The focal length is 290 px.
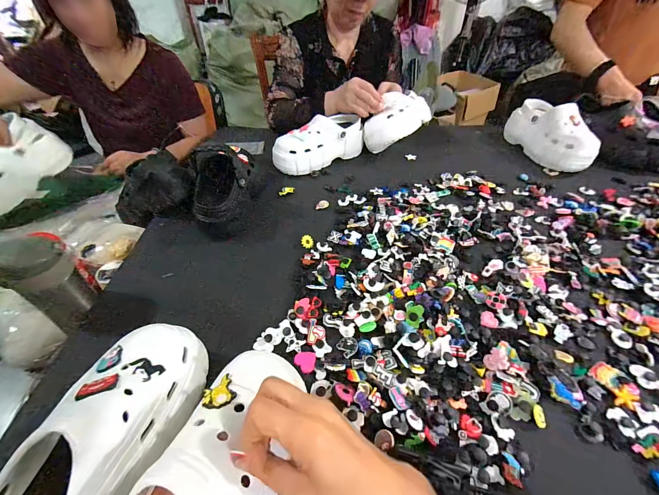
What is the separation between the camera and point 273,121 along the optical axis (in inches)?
32.46

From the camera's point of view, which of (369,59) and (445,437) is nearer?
(445,437)

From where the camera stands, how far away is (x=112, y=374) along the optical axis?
0.267 m

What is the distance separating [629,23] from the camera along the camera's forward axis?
2.391ft

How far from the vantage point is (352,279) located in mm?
456

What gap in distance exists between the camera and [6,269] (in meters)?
0.349

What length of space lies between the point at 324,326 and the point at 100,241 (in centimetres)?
51.3

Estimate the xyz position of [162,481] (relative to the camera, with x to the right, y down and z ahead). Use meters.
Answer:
(-0.112, 0.157, 0.195)

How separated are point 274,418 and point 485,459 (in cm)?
23.1

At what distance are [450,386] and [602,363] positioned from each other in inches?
7.72

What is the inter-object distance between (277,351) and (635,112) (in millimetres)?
947

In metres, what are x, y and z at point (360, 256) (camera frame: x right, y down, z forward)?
(0.054, 0.015, 0.496)

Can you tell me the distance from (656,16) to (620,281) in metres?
0.751

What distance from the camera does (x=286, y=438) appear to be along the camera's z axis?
0.197 metres

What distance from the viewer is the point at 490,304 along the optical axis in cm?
41.1

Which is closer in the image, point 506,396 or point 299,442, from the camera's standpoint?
point 299,442

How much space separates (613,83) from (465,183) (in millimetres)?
500

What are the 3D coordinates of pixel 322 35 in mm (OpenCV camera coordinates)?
(-19, -589, 809)

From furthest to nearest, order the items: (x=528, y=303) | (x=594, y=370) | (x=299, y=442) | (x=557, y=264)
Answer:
1. (x=557, y=264)
2. (x=528, y=303)
3. (x=594, y=370)
4. (x=299, y=442)

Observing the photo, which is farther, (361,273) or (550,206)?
(550,206)

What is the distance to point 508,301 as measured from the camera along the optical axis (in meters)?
0.407

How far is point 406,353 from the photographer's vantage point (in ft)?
1.182

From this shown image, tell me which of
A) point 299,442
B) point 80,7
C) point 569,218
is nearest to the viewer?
point 299,442
